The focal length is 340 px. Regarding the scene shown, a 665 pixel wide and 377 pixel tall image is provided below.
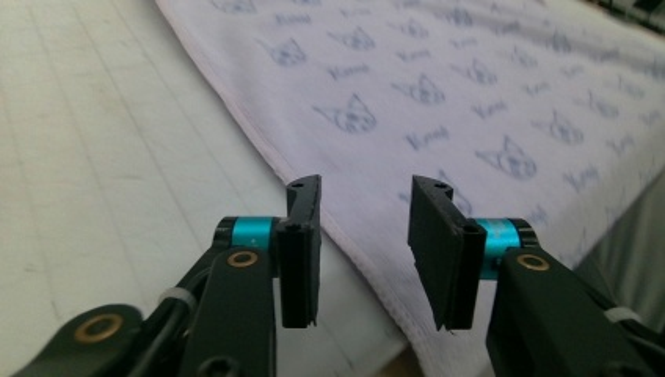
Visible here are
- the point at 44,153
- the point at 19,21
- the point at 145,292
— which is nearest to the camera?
the point at 145,292

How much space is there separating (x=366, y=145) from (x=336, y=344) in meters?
0.083

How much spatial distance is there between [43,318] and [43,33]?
0.503ft

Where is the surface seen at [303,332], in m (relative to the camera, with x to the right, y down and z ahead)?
(-0.009, 0.043, 0.101)

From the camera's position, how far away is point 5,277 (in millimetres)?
96

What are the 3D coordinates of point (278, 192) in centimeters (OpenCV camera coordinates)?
(-2.0, 0.1, 12.7)

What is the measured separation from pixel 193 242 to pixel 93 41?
13.6 cm

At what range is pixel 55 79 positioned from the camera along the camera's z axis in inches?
5.95

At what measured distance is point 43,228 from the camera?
0.107 metres

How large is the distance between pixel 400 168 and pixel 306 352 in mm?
81

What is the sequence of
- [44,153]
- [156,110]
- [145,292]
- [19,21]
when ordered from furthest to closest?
[19,21] → [156,110] → [44,153] → [145,292]

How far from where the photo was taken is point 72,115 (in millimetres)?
139

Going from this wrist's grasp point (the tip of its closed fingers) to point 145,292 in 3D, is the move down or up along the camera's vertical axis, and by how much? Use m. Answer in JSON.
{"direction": "down", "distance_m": 0.023}

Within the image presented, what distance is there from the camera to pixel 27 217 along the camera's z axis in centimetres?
10.8

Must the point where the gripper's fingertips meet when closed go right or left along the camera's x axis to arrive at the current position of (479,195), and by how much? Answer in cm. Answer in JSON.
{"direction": "right", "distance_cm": 5.0}

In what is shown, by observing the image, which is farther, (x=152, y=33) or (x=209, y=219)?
(x=152, y=33)

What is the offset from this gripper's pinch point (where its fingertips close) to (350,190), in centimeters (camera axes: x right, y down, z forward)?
(-0.3, -0.7, 1.5)

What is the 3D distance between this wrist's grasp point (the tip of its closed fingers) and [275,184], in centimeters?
3.7

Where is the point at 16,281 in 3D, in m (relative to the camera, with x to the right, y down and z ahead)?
(-0.090, 0.026, 0.096)

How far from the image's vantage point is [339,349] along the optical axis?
0.327ft

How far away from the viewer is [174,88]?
161mm

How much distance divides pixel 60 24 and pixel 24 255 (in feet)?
0.463

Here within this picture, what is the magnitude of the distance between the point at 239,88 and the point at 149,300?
0.329 ft

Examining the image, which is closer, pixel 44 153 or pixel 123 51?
pixel 44 153

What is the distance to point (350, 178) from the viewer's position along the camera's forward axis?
0.133 metres

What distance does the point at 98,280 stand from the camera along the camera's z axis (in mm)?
100

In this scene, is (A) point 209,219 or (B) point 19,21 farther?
(B) point 19,21
